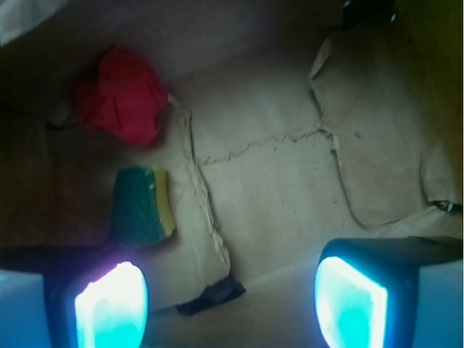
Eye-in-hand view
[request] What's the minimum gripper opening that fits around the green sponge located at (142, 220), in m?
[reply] 0.038
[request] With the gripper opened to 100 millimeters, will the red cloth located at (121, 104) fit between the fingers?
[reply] yes
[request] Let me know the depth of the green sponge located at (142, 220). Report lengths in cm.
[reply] 14.9
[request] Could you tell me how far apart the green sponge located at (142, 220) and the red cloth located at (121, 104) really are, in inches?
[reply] 2.8
